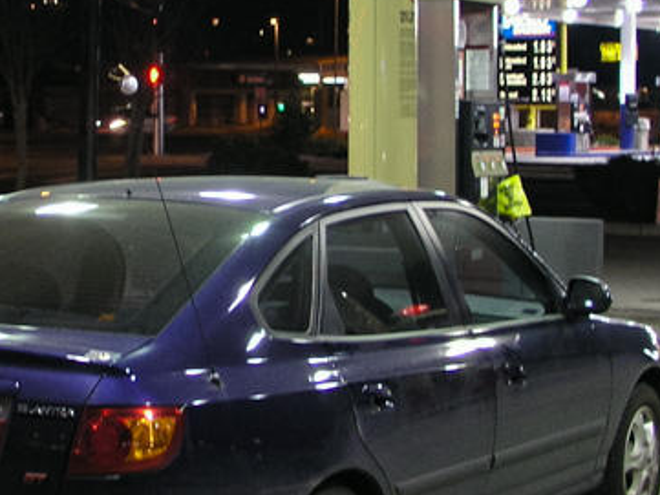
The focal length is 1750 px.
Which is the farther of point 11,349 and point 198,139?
point 198,139

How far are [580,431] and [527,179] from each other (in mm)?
34463

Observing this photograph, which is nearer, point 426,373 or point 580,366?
point 426,373

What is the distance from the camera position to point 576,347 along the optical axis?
706 centimetres

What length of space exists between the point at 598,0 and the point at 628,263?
28.8 meters

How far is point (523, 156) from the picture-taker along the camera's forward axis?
6075cm

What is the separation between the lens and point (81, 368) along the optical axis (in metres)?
4.94

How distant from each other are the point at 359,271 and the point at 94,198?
3.14 feet

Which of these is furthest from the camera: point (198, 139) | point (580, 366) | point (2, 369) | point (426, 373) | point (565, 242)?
point (198, 139)

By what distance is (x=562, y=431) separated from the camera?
6913 millimetres

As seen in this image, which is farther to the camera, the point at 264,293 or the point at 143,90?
the point at 143,90

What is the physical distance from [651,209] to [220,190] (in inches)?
811

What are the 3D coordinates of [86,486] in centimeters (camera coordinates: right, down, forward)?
(-68, 67, 484)

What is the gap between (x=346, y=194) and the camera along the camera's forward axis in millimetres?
6231

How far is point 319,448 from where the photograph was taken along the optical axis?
5.34 meters

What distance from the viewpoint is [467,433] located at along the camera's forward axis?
20.3ft

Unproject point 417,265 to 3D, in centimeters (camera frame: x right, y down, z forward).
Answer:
(31, 7, 638)

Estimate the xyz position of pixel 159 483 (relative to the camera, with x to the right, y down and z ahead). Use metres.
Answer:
(-0.48, 0.66, 4.88)

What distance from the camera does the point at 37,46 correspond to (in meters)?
40.5

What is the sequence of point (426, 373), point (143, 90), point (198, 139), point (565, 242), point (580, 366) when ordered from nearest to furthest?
point (426, 373) < point (580, 366) < point (565, 242) < point (143, 90) < point (198, 139)

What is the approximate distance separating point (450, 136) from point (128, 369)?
32.0 feet

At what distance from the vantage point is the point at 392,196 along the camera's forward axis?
6.47 m

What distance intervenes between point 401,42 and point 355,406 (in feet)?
26.6
